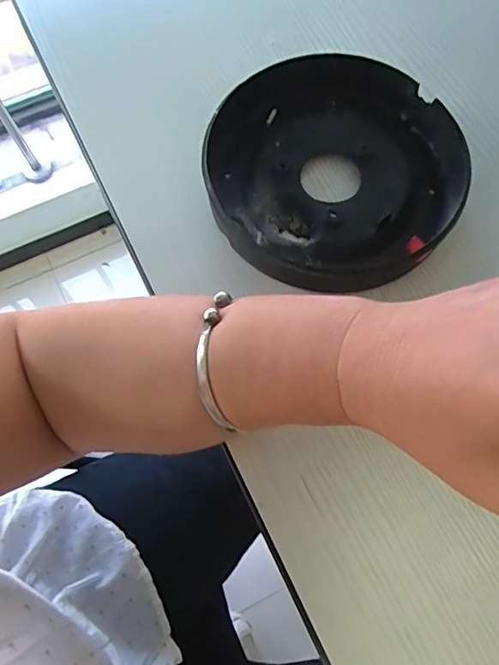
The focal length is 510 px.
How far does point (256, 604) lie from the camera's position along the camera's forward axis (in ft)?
2.948

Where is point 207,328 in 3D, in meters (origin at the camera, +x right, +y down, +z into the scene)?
(-0.018, -0.002, 0.224)

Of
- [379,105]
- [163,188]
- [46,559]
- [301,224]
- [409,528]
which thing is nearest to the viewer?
[409,528]

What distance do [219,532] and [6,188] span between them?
34.44 inches

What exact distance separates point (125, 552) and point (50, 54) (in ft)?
1.757

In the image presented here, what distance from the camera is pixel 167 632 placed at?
0.465 meters

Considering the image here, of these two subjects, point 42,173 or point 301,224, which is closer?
point 301,224

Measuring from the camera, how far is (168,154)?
107.0 centimetres

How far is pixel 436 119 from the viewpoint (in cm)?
32.2

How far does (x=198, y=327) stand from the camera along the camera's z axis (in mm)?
225

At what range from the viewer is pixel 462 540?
0.257m

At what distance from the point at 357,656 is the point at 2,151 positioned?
1.158m

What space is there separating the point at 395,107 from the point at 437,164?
5.1 cm

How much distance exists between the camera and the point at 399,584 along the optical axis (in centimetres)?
25.4

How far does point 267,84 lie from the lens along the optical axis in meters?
0.327

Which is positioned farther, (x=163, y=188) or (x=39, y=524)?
(x=163, y=188)

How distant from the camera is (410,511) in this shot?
263mm

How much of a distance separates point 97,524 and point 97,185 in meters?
0.776

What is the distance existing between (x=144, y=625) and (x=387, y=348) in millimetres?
407

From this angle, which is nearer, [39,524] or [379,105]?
[379,105]

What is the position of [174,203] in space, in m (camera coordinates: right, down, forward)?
(-0.176, -0.303, 1.206)

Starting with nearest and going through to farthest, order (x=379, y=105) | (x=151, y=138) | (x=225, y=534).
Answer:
(x=379, y=105), (x=225, y=534), (x=151, y=138)

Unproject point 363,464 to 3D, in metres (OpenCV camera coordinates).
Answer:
(0.060, 0.069, 0.267)
